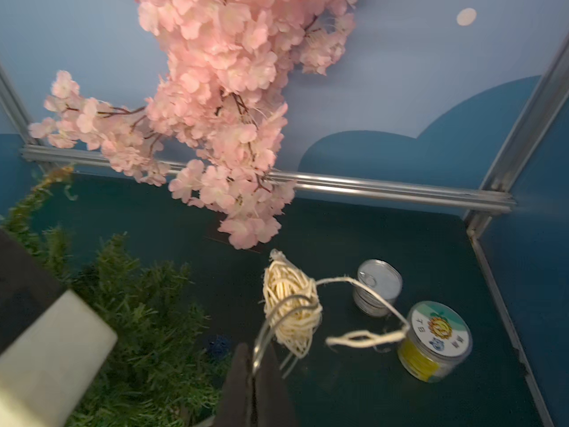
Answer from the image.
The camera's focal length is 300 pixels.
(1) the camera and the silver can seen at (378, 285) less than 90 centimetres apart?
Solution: Yes.
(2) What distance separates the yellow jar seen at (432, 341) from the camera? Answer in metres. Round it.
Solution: The camera is 0.49 metres from the yellow jar seen at (432, 341).
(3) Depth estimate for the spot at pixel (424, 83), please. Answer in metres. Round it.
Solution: Looks like 0.59 metres.
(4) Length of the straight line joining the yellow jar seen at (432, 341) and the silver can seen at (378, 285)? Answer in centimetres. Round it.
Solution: Around 12 centimetres, point to point.
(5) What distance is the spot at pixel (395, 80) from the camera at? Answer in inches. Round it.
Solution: It's about 23 inches away.
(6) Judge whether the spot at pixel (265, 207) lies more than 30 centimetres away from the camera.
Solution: Yes.
